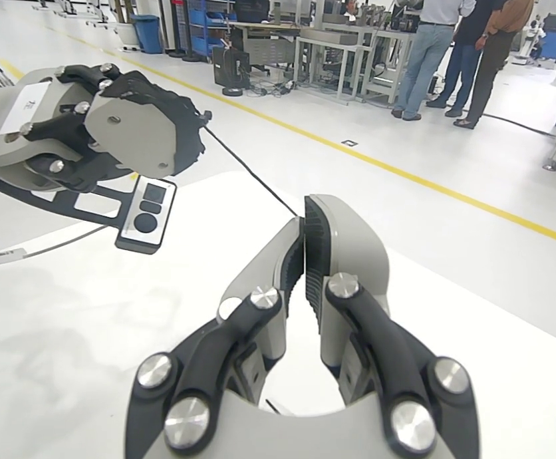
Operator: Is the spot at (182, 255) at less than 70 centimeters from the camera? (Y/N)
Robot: Y
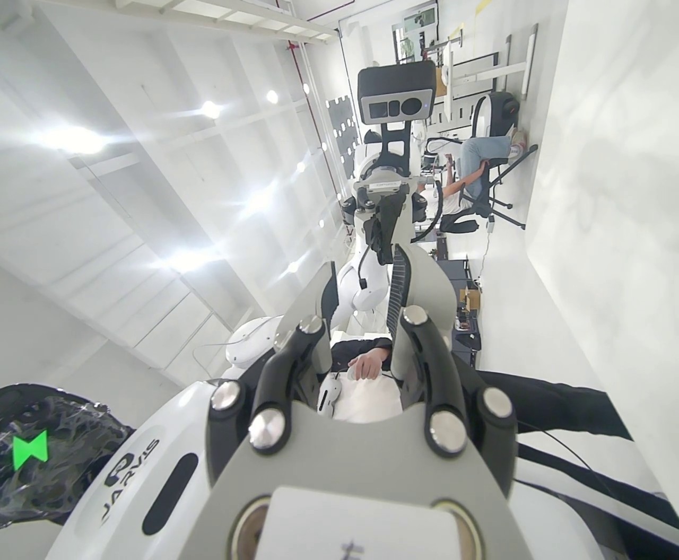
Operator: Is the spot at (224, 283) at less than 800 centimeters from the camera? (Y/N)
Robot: Y
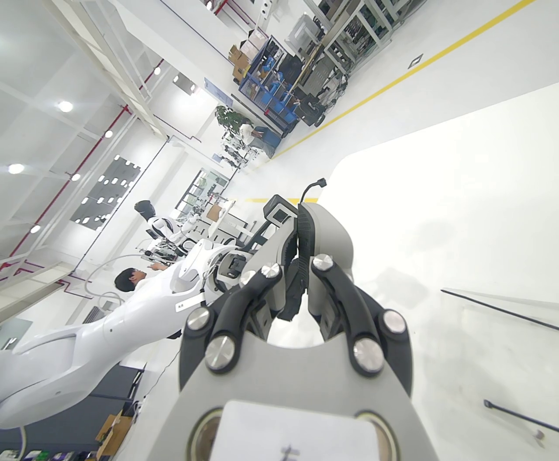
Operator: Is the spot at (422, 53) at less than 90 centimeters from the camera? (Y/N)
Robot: N
